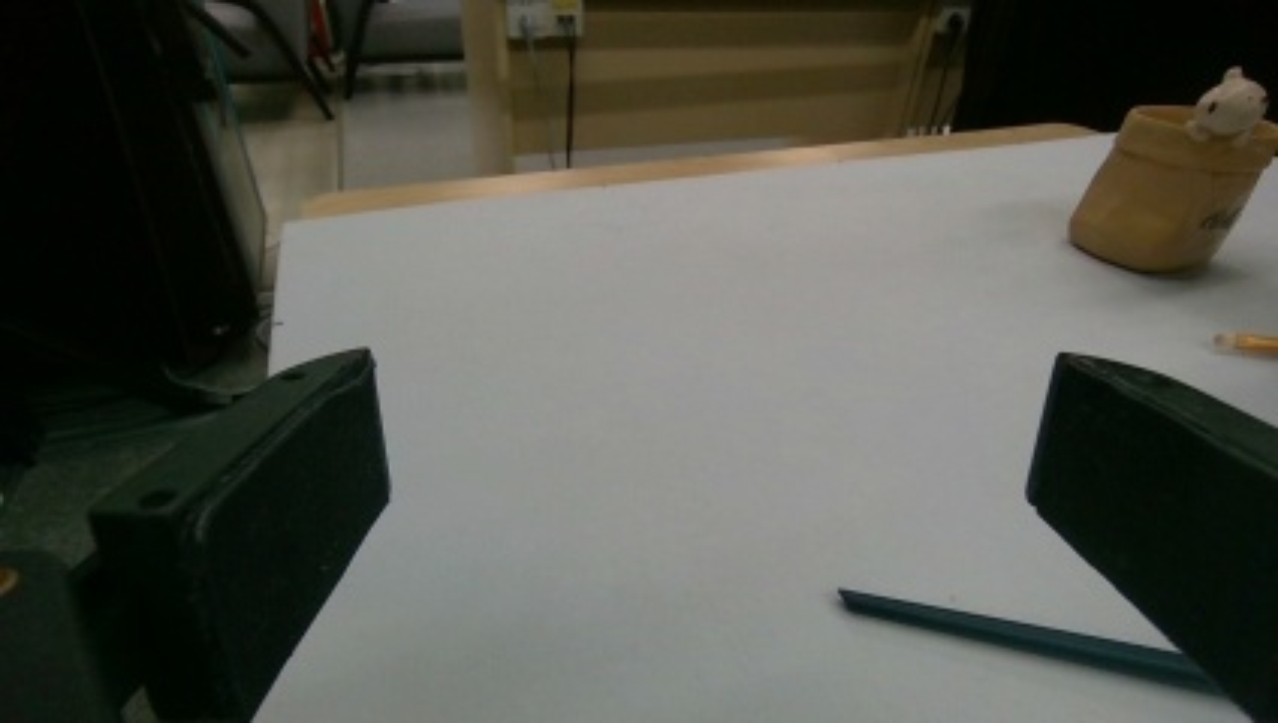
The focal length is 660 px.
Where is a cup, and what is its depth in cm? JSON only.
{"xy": [1161, 188], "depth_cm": 35.0}
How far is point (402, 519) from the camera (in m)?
0.201
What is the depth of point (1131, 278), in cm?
36.6
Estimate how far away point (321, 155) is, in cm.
257.0
